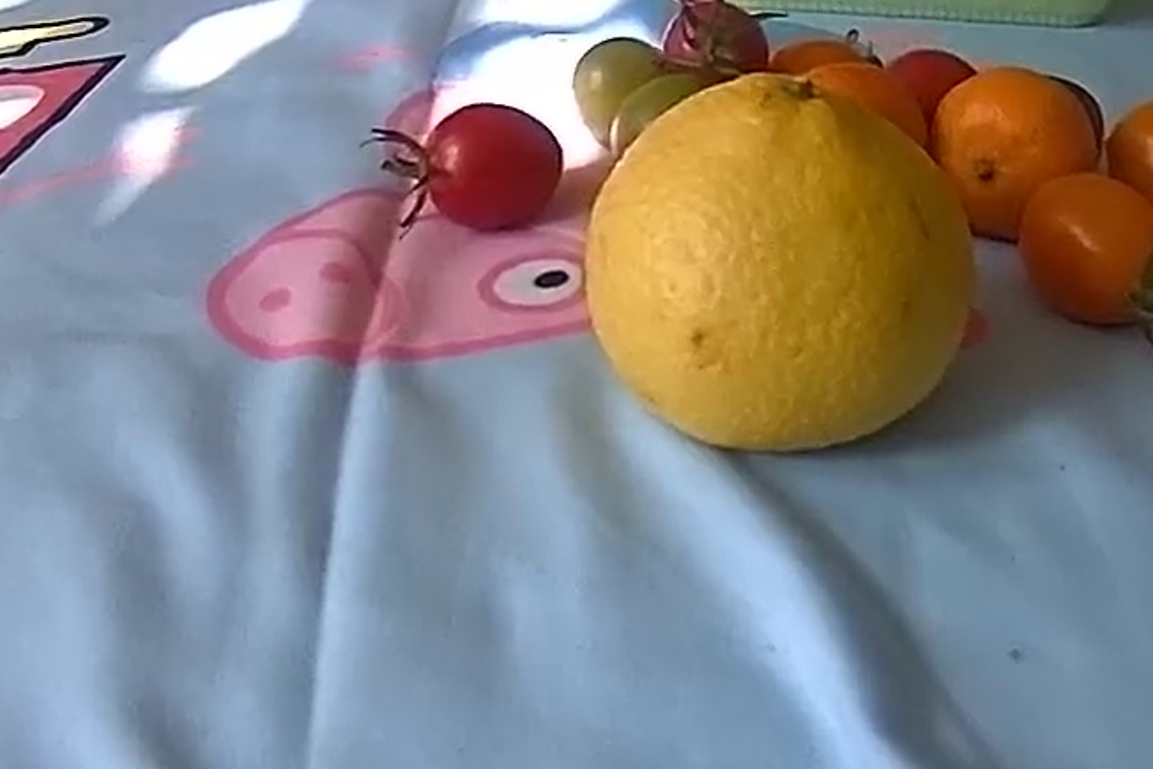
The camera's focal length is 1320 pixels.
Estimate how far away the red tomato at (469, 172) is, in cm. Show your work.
Actual size ≈ 3.3 cm
Edges: (413, 188), (560, 147)
Apparent size = sqrt((560 - 413)^2 + (188 - 147)^2) = 153 px
Distance = focal length * actual size / apparent size = 1320 * 3.3 / 153 = 28.5 cm
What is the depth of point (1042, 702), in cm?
18.4
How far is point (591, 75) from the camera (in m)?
0.303
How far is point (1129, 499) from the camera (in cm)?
21.5
